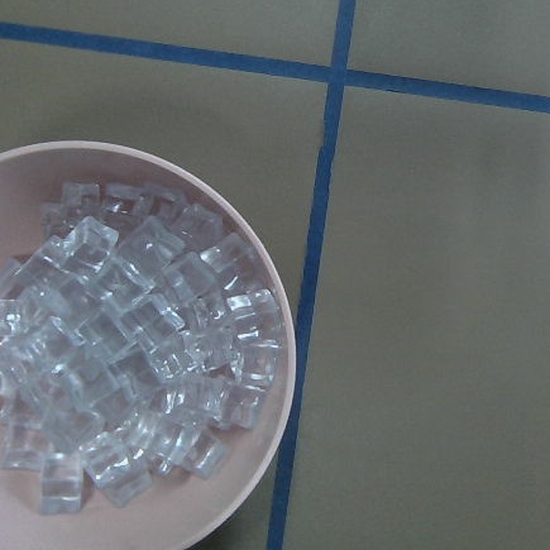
Q: Were the ice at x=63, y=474 exchanged with an item placed at the very middle of the picture, in which direction, right or left, would the item be carried?
A: left
Q: To move the ice off the picture by the shortest route, should it be slid right or left?
A: left
